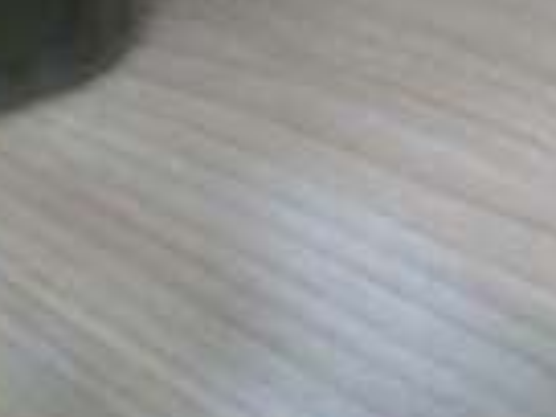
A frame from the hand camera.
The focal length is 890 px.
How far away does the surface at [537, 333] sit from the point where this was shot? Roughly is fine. approx. 15 cm
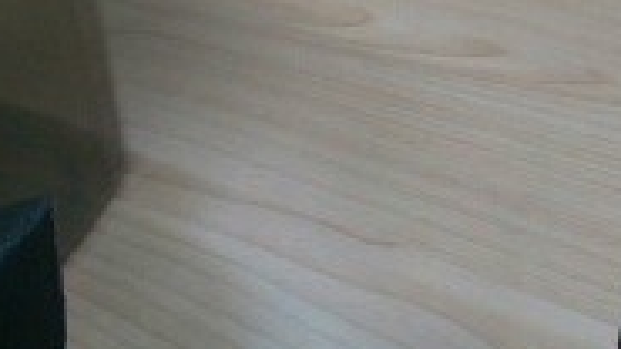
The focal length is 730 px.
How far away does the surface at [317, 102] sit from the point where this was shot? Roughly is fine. approx. 25 cm
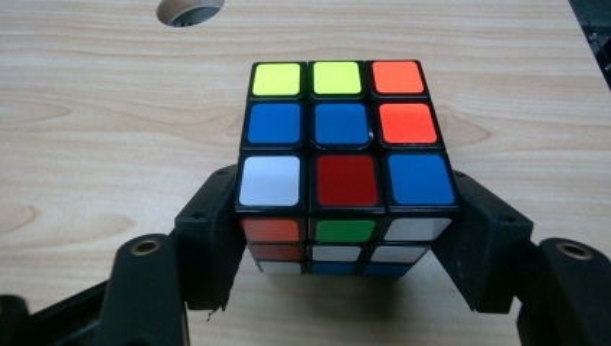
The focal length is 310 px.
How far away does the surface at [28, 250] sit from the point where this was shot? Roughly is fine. approx. 14 cm
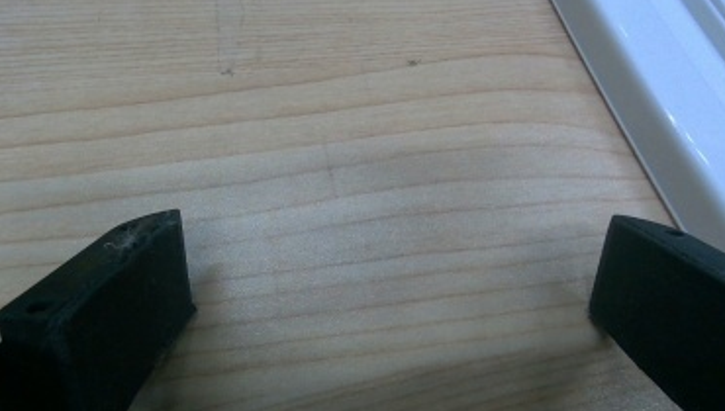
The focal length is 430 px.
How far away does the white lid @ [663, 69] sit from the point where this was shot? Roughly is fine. approx. 12 cm
